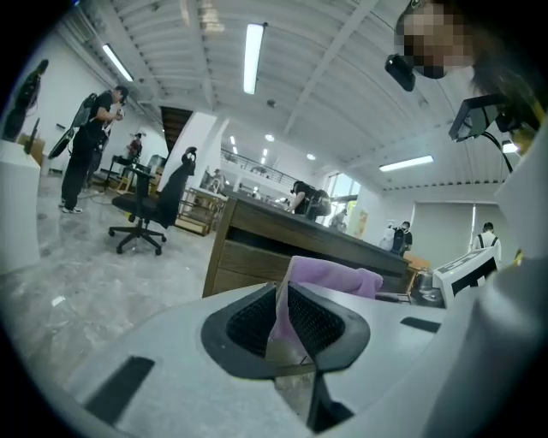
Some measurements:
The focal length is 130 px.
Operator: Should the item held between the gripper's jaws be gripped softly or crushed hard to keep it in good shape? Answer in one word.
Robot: Softly
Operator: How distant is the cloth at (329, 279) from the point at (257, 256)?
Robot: 0.17 m
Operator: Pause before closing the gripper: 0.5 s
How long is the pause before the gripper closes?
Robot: 0.5 s
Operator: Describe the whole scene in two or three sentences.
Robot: A wide-angle view shows a bright indoor workspace with a white ceiling, long strip lights and a shiny grey floor. In the foreground, gripper jaws hold a light purple cloth near a long brown wooden desk with a black wheeled chair beside it. Several people are standing around the room.
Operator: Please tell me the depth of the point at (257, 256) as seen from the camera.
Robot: 0.27 m
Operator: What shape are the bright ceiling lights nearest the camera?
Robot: Long, thin rectangles
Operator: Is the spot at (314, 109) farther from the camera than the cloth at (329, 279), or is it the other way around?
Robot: The spot at (314, 109)
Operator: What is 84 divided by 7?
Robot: 12
